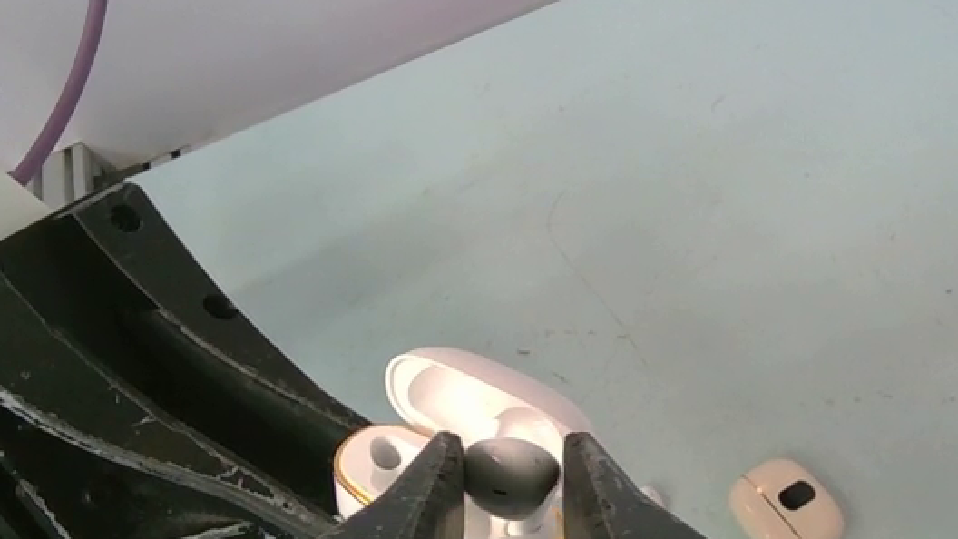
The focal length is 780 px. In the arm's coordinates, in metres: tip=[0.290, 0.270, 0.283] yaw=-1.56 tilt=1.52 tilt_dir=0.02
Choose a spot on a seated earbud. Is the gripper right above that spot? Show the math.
Seated earbud: pixel (510, 469)
Spot straight below the gripper: (510, 446)
Gap right in the image ≈ 0.001 m
Gap up in the image ≈ -0.006 m
Image right, in the arm's axes = (cos(yaw), sin(yaw)) = (cos(-1.56), sin(-1.56)) = (0.011, -1.000)
Image up, in the arm's axes = (-sin(yaw), cos(yaw)) = (1.000, 0.011)
Move = gap right × image right + gap up × image up = 0.001 × (0.011, -1.000) + (-0.006) × (1.000, 0.011) = (-0.006, -0.001) m
Goal = tip + move = (0.290, 0.270) + (-0.006, -0.001) = (0.284, 0.269) m
Length of the move = √((-0.006)² + (-0.001)²) = 0.006 m
Lined up (within 0.02 m)? 0.006 < 0.02, so yes
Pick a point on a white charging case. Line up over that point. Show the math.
White charging case: pixel (461, 396)
Spot straight below the gripper: (510, 446)
Gap right in the image ≈ -0.014 m
Gap up in the image ≈ 0.021 m
Image right, in the arm's axes = (cos(yaw), sin(yaw)) = (cos(-1.56), sin(-1.56)) = (0.011, -1.000)
Image up, in the arm's axes = (-sin(yaw), cos(yaw)) = (1.000, 0.011)
Move = gap right × image right + gap up × image up = -0.014 × (0.011, -1.000) + 0.021 × (1.000, 0.011) = (0.021, 0.014) m
Goal = tip + move = (0.290, 0.270) + (0.021, 0.014) = (0.311, 0.284) m
Length of the move = √(0.021² + 0.014²) = 0.025 m
Lined up to begin with (within 0.02 m)? 0.025 ≥ 0.02, so no
